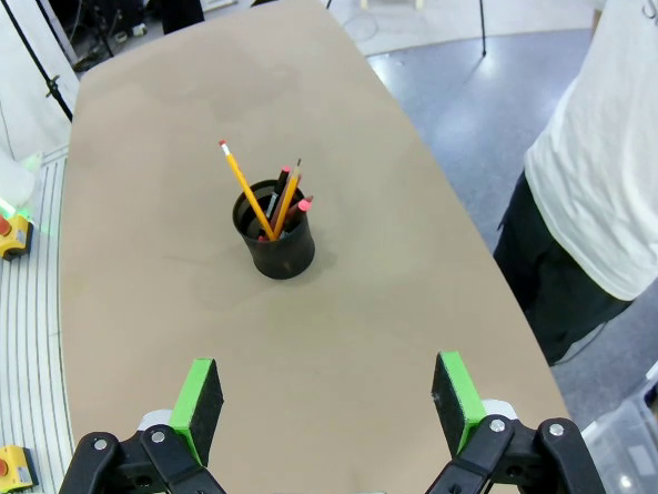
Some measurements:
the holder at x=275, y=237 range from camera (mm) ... 435
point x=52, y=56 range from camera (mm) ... 1532
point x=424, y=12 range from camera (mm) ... 2439
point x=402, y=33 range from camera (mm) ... 2312
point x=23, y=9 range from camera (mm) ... 1224
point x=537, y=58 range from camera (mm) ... 2177
